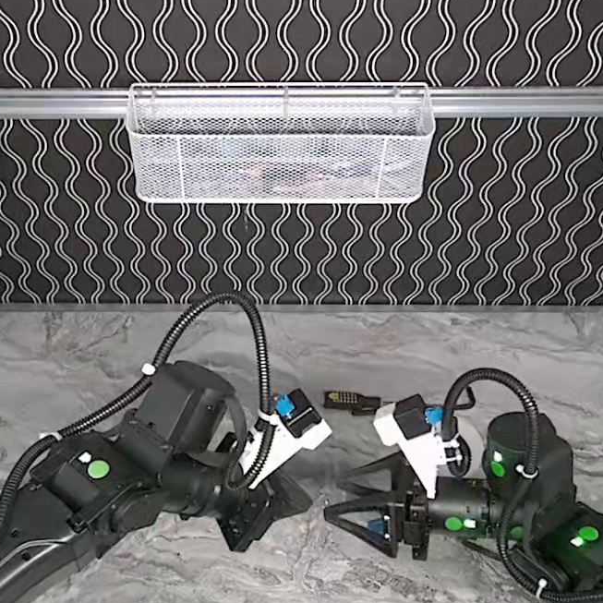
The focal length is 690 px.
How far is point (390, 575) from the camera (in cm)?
92.0
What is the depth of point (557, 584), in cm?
57.0
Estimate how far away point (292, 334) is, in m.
1.19
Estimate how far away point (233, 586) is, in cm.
91.1
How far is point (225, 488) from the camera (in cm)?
60.4
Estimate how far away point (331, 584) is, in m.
0.91
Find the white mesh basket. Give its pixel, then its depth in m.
(256, 143), 1.291 m
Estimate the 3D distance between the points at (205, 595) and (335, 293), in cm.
59.2
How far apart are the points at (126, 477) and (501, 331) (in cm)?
87.8
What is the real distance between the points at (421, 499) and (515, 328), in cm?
66.8
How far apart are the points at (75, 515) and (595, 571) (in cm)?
41.1
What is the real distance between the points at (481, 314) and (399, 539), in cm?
69.1
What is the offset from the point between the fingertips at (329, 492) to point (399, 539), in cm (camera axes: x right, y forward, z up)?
5.9, -6.6, -3.4
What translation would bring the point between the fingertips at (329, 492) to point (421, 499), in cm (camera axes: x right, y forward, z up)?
7.7, -7.7, 0.6
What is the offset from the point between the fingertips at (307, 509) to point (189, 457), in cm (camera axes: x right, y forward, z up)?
-11.0, -10.5, 6.4
